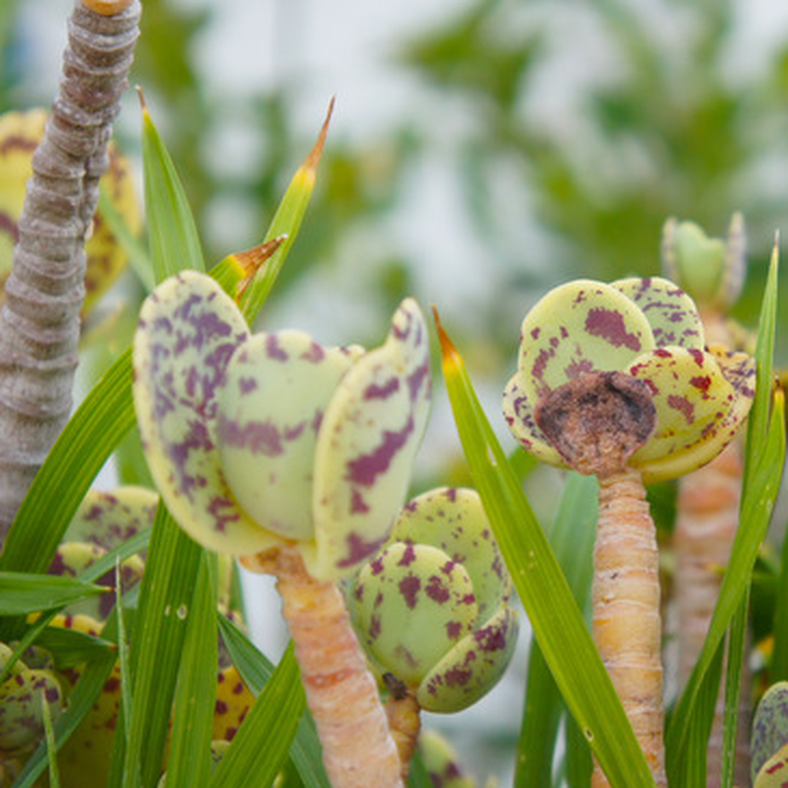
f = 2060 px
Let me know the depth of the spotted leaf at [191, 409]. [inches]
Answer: Its depth is about 19 in.
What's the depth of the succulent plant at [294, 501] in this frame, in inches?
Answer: 18 in or so.
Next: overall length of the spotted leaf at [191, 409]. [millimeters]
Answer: My estimate is 63 mm.
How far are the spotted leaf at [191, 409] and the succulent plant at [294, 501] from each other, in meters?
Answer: It's about 0.03 m.
